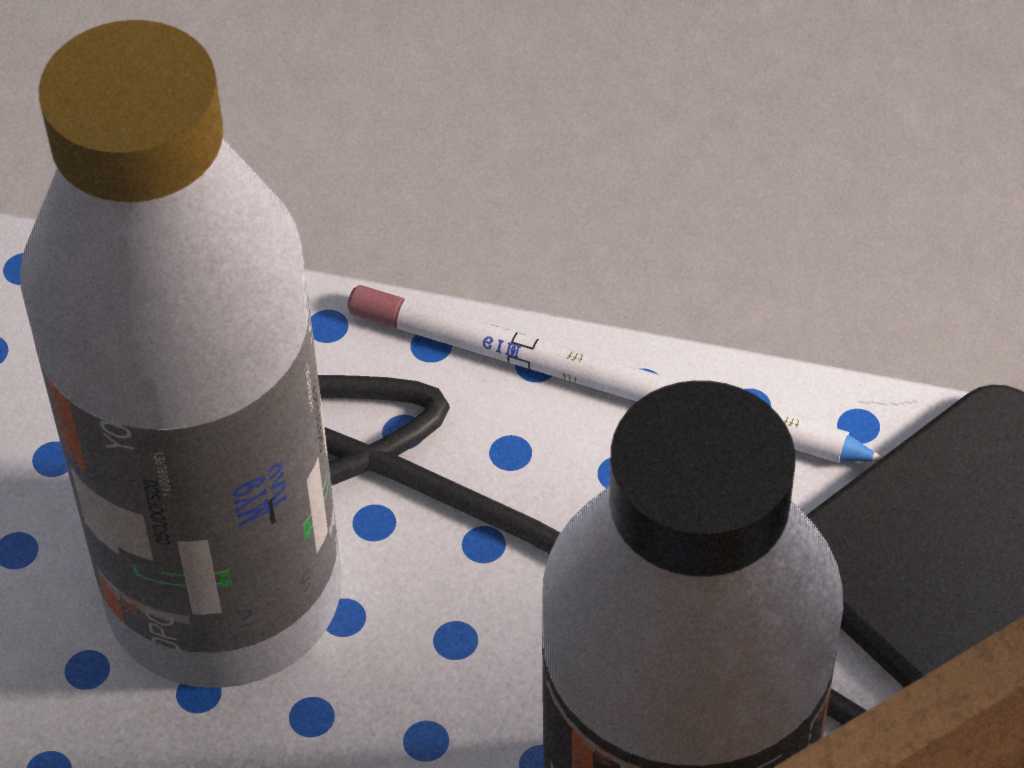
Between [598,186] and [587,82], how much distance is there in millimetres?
85

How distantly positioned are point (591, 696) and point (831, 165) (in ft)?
4.073

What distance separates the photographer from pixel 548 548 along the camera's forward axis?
1.957 feet

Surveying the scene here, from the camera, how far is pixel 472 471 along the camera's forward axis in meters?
0.613

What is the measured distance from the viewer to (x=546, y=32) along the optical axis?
1.752m

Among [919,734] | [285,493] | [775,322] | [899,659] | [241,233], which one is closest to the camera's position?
[919,734]

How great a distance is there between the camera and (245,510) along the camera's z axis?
53.1cm

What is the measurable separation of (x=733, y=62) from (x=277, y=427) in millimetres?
1247

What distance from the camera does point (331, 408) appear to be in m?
0.623

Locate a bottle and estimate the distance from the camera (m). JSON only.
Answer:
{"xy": [690, 596], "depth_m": 0.452}

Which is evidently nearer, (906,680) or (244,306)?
(244,306)

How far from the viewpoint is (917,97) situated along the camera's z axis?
171.5 cm

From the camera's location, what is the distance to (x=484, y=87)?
1725 mm

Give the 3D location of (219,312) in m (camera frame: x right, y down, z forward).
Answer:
(-0.052, -0.013, 0.487)

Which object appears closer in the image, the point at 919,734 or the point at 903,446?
the point at 919,734

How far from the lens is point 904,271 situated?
1636 mm

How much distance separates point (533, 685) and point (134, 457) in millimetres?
113

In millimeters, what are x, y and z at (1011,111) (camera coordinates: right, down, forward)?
(310, -169, 1707)
